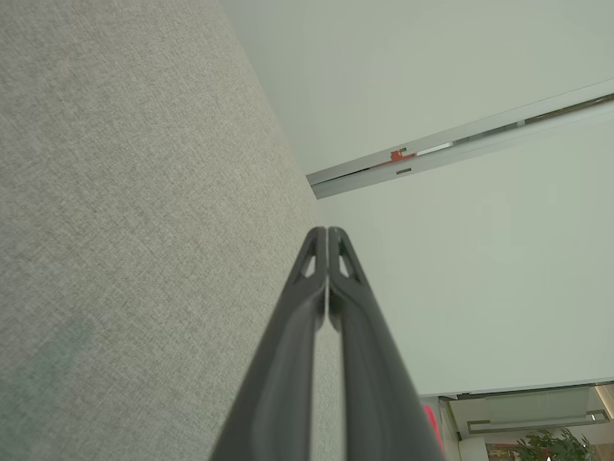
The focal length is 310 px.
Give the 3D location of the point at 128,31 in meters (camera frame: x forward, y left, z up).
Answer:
(0.197, 0.116, 0.129)

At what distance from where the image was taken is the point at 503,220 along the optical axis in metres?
0.748

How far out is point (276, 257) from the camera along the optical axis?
0.299 metres

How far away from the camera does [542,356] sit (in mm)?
992

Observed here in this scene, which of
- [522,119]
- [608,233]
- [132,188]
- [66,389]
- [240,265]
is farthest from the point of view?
[608,233]

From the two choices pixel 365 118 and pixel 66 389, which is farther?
pixel 365 118

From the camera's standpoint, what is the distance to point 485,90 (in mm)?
595

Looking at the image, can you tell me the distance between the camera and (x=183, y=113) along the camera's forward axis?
8.94 inches

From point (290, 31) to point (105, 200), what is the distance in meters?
0.585

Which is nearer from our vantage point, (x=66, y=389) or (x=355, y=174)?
(x=66, y=389)

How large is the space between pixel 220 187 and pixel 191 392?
142 millimetres

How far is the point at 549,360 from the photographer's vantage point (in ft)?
3.258

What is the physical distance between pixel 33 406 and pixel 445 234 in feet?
2.713

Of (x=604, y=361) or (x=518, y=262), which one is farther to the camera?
(x=604, y=361)

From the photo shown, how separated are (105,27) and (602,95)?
815 millimetres

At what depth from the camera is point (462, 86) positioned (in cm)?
59.9

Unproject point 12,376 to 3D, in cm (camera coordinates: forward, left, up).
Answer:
(11.6, 11.0, -5.5)

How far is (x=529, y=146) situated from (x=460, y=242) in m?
0.278

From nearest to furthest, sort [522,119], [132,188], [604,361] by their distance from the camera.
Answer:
[132,188] → [522,119] → [604,361]

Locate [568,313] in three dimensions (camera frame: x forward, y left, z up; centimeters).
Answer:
(87.4, -76.5, -24.4)

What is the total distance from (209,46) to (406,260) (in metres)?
0.738

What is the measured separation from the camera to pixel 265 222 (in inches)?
11.56

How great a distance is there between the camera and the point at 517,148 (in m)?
0.650
